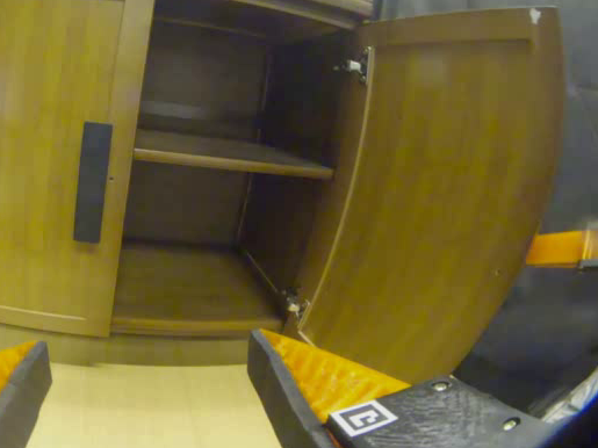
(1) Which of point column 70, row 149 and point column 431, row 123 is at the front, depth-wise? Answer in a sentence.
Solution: The nearer one is point column 70, row 149.
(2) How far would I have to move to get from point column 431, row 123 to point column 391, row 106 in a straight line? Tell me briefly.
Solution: Around 8.3 centimeters, point to point.
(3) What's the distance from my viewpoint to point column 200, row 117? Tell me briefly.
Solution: About 79.7 centimeters from the camera.
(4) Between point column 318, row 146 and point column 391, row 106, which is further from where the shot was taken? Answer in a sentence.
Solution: Point column 318, row 146 is deeper.
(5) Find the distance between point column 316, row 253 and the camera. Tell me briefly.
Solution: Somewhere near 62.9 centimeters.
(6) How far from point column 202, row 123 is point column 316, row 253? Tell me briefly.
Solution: About 44.2 centimeters apart.
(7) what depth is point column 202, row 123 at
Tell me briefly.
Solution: 80.6 centimeters.
